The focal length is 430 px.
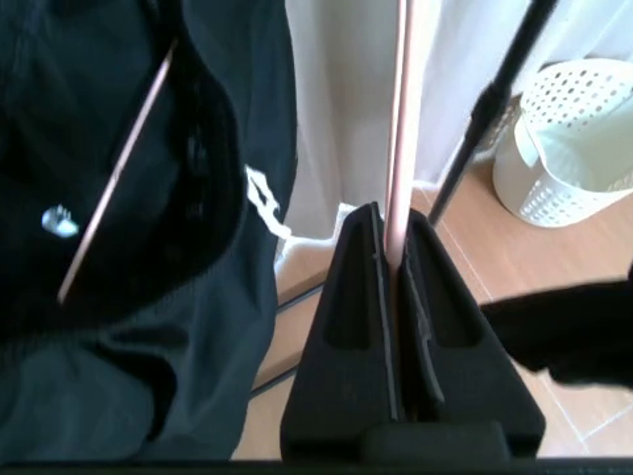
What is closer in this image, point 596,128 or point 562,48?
point 562,48

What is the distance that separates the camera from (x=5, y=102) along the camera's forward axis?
0.207 m

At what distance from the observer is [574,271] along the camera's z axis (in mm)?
1191

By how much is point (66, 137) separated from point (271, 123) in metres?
0.205

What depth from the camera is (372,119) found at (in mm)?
818

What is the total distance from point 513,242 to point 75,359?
1.230 meters

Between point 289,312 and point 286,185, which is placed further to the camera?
point 289,312

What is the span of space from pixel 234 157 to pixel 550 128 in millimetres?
1305

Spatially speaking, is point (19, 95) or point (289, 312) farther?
point (289, 312)

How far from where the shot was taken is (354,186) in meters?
1.135

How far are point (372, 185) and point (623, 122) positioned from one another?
0.726 m

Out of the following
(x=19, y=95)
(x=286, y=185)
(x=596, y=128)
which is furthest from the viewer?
(x=596, y=128)

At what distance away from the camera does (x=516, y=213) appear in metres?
1.225

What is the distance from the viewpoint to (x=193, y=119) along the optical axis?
291 mm

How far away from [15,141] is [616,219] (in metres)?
1.462

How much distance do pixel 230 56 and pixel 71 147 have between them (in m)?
0.131

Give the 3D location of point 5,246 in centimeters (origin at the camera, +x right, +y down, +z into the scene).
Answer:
(-14.9, 0.4, 21.9)

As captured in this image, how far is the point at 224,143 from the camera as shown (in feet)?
0.875

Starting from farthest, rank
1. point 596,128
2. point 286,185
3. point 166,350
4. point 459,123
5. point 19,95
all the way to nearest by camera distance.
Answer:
point 596,128, point 459,123, point 286,185, point 166,350, point 19,95

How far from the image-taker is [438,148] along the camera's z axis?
1098 mm

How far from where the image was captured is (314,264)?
1256 mm

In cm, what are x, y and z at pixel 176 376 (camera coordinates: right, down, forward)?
(-8.4, 8.4, 26.8)

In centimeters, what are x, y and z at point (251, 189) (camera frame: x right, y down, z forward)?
(-5.2, -3.9, 35.6)
